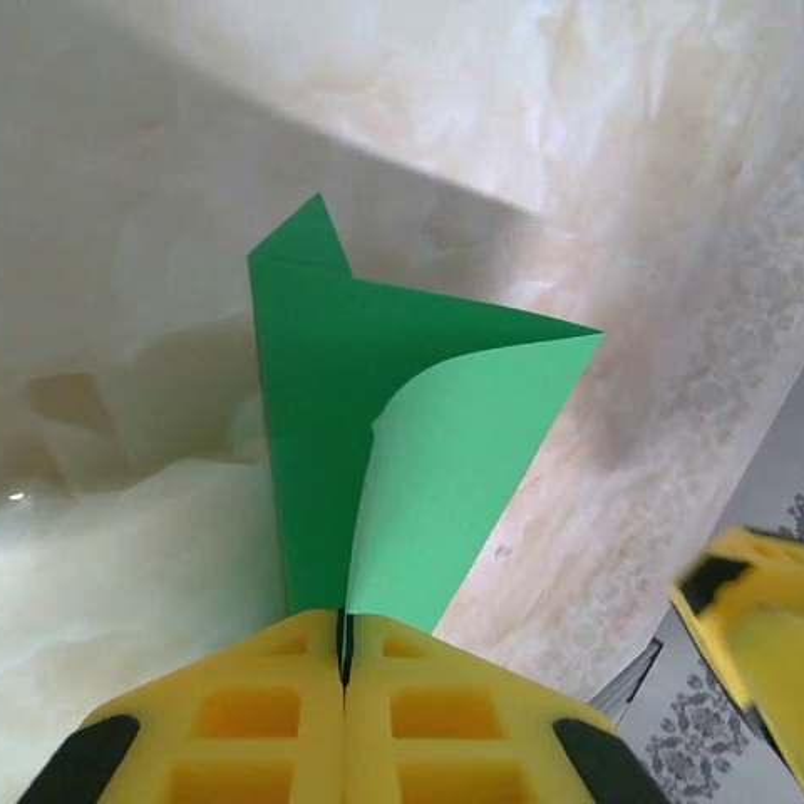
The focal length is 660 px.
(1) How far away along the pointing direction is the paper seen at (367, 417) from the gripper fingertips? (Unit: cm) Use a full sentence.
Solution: For the fingertips to be even with the paper seen at (367, 417), the arm must advance 2.5cm.
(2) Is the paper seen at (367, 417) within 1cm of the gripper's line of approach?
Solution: No
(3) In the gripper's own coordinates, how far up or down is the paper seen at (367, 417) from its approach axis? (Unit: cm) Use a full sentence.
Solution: The up/down move of the end effector in its own frame that lines it up with the paper seen at (367, 417) is 2.4cm up.
